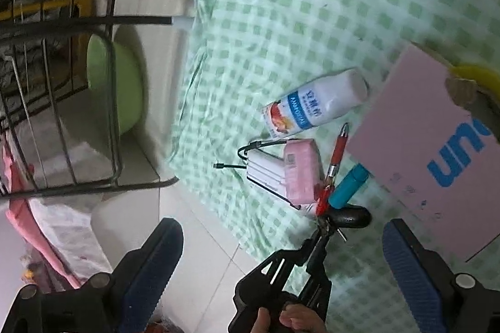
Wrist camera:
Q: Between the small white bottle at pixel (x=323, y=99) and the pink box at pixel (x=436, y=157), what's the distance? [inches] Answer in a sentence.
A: It comes to 5.4 in.
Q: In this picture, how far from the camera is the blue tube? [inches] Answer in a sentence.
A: It's roughly 12.5 in from the lens.
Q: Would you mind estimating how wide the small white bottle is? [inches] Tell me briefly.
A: 1.8 in or so.
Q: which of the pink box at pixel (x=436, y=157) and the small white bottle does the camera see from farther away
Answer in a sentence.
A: That's the small white bottle.
